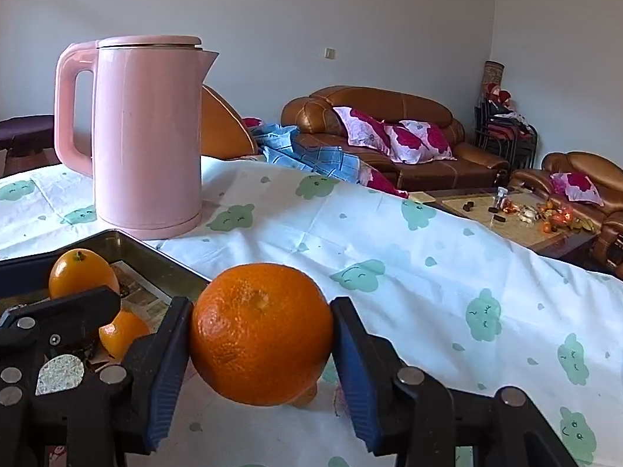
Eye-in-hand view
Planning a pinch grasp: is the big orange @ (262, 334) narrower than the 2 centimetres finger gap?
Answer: No
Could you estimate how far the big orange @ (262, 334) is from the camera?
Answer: 9 centimetres
